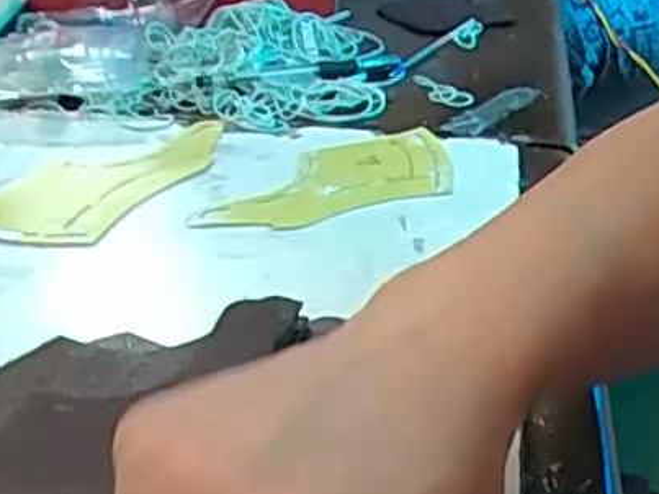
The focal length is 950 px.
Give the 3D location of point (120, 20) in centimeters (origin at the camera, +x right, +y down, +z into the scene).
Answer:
(-14.8, -16.0, 67.1)

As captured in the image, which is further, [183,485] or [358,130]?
[358,130]

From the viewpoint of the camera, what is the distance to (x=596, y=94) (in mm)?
1217

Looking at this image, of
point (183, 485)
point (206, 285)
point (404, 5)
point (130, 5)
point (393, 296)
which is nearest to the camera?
point (183, 485)

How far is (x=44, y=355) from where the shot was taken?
1.164 feet

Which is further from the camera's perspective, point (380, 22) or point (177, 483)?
point (380, 22)

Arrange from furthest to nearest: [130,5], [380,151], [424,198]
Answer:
[130,5]
[380,151]
[424,198]

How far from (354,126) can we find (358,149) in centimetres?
4.3

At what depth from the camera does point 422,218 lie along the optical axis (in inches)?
18.26

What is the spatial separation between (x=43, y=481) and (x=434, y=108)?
362 mm

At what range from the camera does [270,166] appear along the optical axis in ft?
1.71

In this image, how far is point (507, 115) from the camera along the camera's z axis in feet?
1.91

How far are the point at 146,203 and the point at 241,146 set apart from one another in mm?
86

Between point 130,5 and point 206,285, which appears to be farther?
point 130,5

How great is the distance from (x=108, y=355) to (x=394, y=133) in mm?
252

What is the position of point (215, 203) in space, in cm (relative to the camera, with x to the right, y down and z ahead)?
(-5.7, -2.2, 47.5)

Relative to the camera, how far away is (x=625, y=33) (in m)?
1.19

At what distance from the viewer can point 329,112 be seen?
0.58 metres

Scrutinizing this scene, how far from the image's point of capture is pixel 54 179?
1.640 ft

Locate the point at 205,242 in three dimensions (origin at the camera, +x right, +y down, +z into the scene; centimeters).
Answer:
(-5.9, -0.2, 44.8)

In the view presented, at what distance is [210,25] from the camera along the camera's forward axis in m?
0.65

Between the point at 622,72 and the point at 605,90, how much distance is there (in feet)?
0.12

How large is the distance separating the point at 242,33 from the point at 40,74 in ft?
0.46
